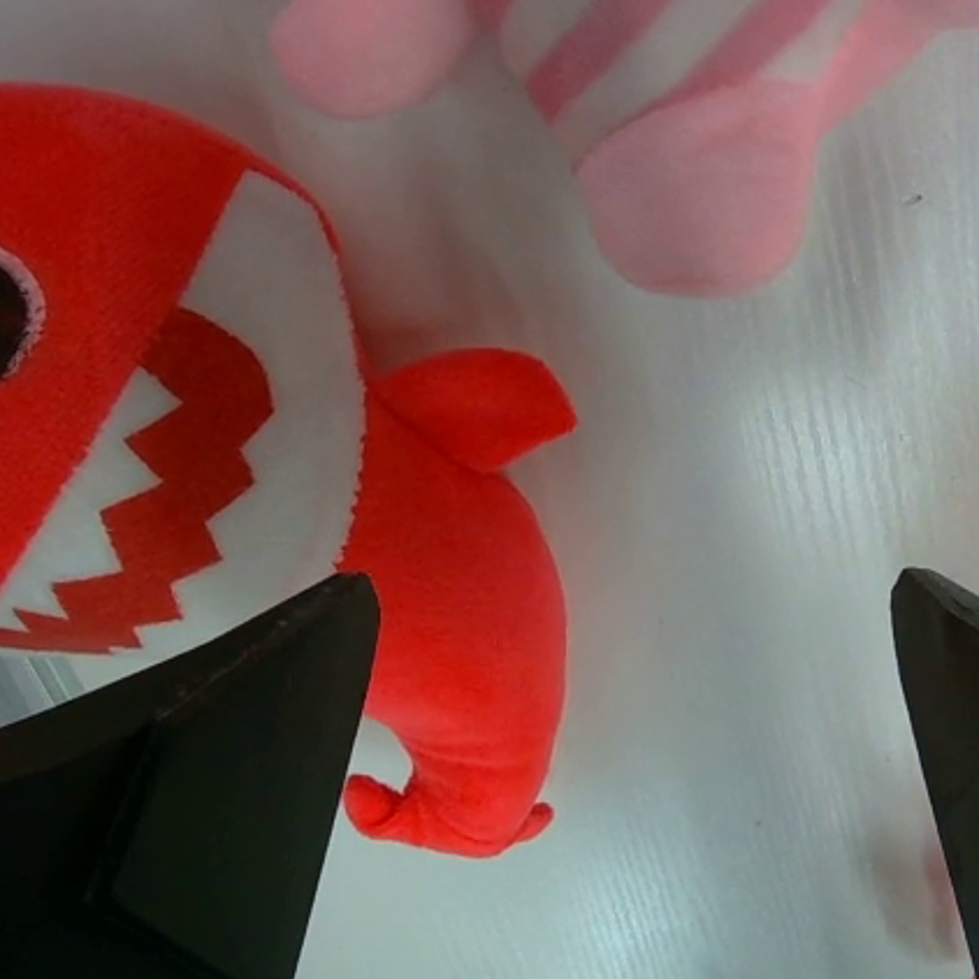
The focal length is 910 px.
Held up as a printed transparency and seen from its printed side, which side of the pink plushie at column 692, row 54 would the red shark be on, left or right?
left
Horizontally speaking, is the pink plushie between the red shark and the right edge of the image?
yes
